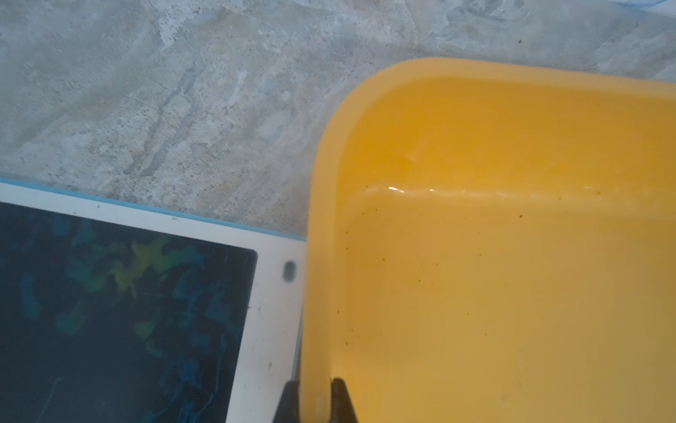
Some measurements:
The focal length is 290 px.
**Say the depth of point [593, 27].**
25.0 cm

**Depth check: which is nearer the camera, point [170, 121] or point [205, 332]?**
point [205, 332]

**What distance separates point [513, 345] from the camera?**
15.3 cm

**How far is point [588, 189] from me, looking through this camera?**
17.8 cm

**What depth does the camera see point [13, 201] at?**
13.3 cm

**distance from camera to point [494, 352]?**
15.0 cm

